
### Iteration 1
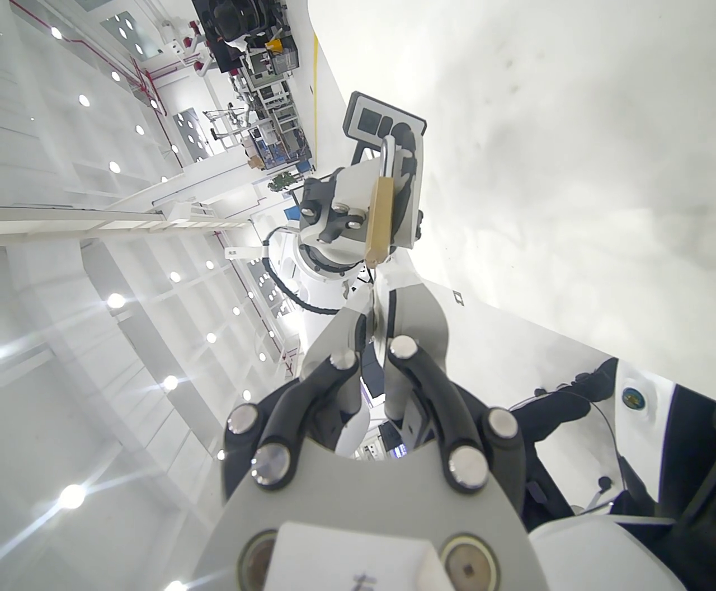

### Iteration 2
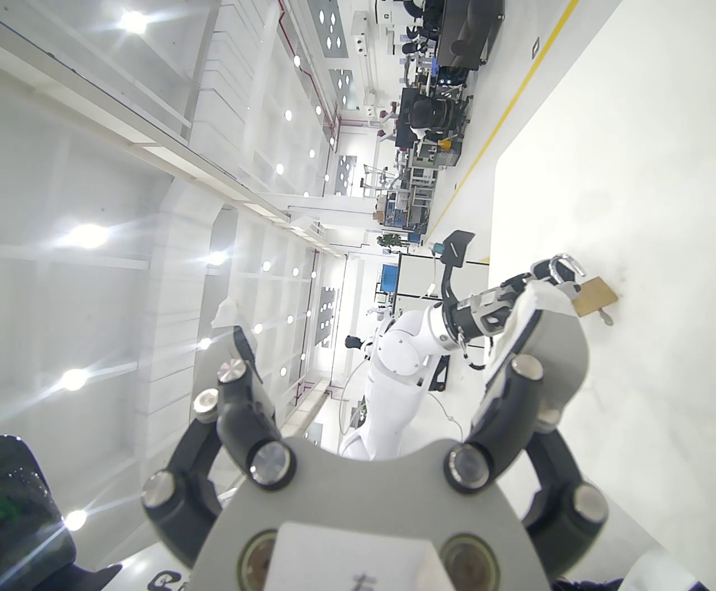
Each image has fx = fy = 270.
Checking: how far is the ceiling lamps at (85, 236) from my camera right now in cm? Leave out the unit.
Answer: 217.1
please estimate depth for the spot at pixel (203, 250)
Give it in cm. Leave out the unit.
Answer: 349.1
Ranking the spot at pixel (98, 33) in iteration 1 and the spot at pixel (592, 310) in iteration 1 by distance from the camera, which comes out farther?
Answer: spot at pixel (98, 33) in iteration 1
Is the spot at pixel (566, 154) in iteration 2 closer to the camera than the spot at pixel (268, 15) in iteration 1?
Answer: yes
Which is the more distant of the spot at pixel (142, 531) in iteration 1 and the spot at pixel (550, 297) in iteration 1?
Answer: spot at pixel (142, 531) in iteration 1
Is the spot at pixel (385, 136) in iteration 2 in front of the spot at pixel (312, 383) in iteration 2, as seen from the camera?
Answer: yes
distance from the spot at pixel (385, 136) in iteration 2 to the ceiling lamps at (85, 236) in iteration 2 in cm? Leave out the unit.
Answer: 478.1
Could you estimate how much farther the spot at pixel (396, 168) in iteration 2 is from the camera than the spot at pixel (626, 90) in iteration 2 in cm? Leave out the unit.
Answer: 534.9
